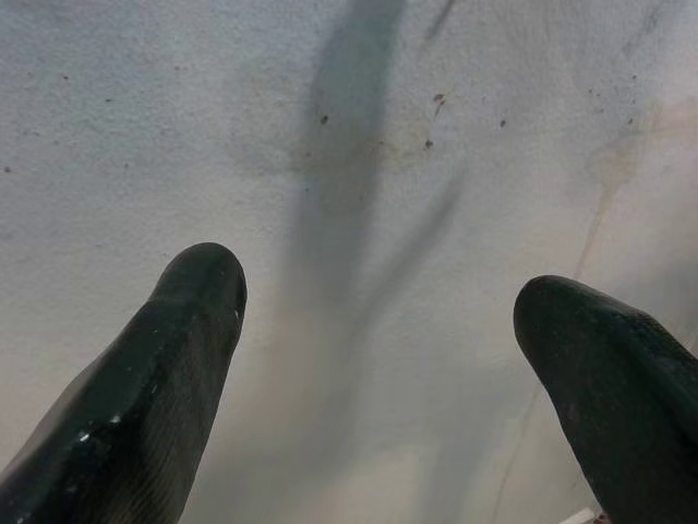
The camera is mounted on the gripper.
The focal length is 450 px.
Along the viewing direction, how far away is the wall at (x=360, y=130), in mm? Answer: 246 millimeters
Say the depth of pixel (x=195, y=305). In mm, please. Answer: 75 millimeters
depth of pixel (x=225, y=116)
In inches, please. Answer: 8.3 inches
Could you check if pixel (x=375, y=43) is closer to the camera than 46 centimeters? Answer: Yep
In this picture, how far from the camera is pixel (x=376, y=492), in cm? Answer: 45.9 centimeters
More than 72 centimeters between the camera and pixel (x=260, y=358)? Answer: Nope
